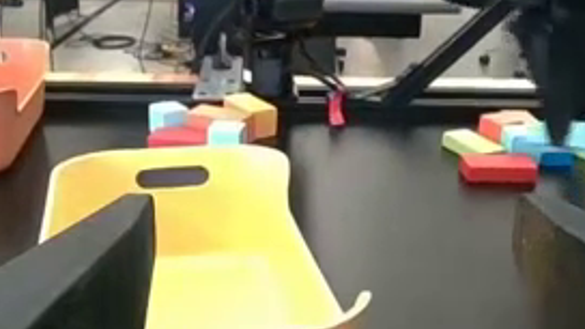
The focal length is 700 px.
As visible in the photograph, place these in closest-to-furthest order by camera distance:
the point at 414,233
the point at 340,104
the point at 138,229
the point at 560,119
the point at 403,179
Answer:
the point at 138,229 → the point at 560,119 → the point at 414,233 → the point at 403,179 → the point at 340,104

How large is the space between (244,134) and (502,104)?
33.4 centimetres

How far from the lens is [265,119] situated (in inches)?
28.01

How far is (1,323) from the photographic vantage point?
66mm

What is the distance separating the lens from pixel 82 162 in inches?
16.55

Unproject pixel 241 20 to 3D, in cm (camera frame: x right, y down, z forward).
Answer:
(-5.5, -15.6, 74.3)

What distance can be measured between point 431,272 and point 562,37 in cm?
18.0

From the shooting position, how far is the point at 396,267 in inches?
19.23

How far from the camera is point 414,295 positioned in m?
0.458

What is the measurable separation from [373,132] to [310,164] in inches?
4.50

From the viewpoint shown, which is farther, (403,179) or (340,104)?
(340,104)

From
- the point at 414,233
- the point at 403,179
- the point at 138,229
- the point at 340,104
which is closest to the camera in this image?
the point at 138,229

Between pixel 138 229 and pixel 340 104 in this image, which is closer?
pixel 138 229

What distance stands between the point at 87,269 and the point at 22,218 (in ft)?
1.611

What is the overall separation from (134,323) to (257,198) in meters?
0.371

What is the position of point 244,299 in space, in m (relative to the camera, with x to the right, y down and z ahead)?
(-0.030, 0.081, 0.433)

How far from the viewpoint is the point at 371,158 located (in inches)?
26.64

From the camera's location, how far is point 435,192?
0.607 meters

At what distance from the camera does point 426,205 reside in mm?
583

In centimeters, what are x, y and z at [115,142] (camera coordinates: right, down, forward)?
(-17.6, -2.2, 68.6)

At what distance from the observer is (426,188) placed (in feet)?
2.021
